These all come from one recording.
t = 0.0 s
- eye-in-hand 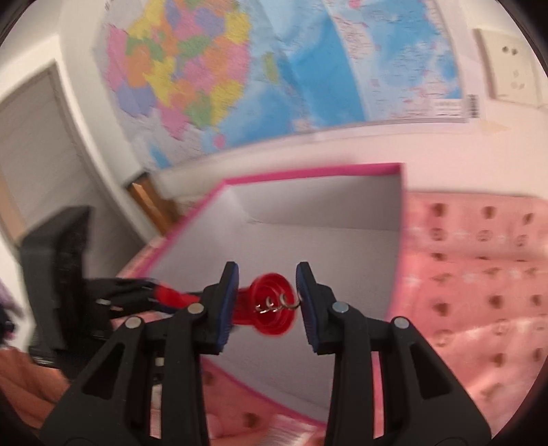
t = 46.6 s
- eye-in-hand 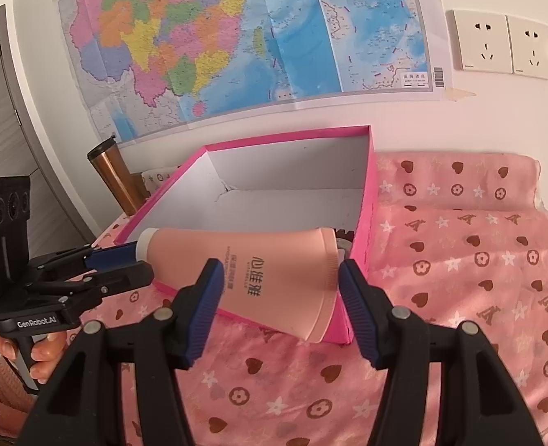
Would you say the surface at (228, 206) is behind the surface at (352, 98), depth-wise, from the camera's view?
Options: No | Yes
Yes

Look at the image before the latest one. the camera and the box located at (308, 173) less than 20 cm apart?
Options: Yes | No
No

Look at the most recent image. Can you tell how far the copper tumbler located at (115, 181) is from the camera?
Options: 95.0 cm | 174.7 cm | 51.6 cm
51.6 cm

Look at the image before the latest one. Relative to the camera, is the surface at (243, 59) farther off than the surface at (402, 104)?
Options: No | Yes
Yes

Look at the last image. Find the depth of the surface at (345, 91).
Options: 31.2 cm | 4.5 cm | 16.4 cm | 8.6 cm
31.2 cm

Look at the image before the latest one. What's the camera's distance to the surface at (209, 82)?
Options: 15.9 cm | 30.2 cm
30.2 cm

